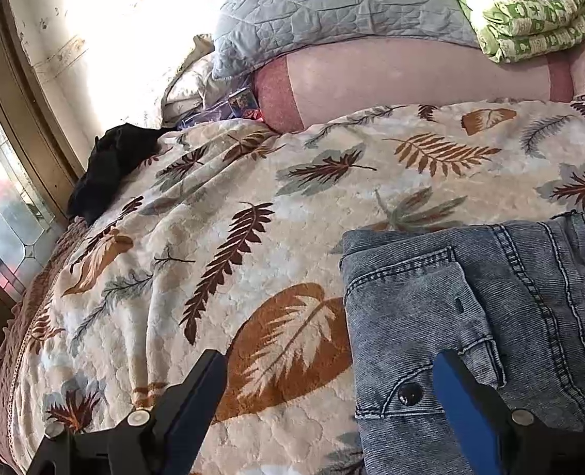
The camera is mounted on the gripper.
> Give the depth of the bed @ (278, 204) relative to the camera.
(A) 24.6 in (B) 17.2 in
B
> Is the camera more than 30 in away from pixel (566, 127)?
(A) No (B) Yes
A
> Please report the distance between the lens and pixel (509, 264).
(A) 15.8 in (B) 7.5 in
B
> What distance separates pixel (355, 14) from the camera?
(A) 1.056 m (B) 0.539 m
B
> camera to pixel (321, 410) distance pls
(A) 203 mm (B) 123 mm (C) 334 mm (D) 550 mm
A
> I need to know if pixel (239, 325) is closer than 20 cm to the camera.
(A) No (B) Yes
A
